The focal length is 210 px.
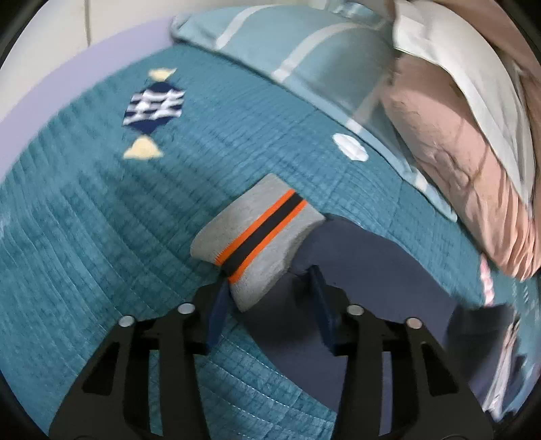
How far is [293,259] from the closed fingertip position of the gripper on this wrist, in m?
0.016

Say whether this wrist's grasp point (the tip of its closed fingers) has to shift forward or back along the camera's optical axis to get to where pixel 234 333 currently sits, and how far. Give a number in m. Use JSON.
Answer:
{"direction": "back", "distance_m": 0.022}

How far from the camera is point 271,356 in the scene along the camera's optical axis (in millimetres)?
103

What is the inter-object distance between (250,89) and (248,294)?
21.7 cm

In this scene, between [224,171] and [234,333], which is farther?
[224,171]

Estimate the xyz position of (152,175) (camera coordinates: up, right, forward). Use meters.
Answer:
(0.032, -0.092, 0.139)

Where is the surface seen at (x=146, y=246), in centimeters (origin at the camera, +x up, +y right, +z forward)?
(-1.9, -8.2, 11.7)

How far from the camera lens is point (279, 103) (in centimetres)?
21.1

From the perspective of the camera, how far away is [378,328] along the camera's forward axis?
0.062 meters

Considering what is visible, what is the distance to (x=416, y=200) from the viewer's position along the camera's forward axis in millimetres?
199

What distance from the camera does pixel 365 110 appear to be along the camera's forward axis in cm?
21.2

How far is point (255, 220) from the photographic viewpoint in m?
0.136

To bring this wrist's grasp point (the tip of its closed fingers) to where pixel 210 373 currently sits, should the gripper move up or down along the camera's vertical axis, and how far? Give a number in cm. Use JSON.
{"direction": "down", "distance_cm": 5.9}

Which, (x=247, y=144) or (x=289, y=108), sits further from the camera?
(x=289, y=108)

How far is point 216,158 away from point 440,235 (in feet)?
0.844

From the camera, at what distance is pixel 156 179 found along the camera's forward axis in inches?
5.42

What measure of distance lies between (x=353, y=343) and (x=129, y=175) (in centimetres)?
17.7

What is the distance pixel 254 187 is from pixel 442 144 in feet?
0.670

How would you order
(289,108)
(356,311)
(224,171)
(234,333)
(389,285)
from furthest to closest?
1. (289,108)
2. (224,171)
3. (389,285)
4. (234,333)
5. (356,311)

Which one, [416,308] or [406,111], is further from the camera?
[406,111]

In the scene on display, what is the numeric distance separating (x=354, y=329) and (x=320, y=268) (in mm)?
60

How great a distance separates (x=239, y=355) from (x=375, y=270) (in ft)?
0.353

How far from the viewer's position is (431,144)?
167 millimetres

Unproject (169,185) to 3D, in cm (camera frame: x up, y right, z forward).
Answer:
(2.3, -7.6, 13.9)

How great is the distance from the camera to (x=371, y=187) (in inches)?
7.40

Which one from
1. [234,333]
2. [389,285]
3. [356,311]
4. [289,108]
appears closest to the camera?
[356,311]

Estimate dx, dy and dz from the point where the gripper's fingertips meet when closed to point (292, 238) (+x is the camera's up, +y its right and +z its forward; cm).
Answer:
(2.1, 1.4, 0.5)
